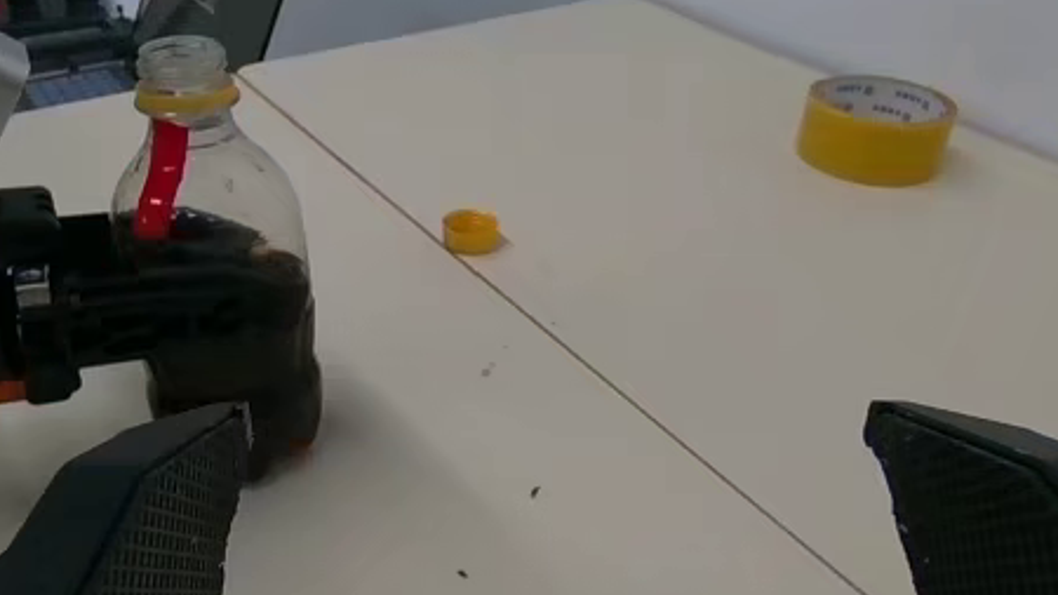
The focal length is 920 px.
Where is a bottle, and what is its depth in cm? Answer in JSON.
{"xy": [203, 201], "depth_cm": 29.9}
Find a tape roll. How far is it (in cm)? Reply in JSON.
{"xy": [871, 130], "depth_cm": 54.5}
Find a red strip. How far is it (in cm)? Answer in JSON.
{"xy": [172, 142], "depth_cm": 29.5}
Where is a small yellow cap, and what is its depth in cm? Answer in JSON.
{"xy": [469, 231], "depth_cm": 50.0}
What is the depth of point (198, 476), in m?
0.089
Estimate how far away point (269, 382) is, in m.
0.326
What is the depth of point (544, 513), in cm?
34.0
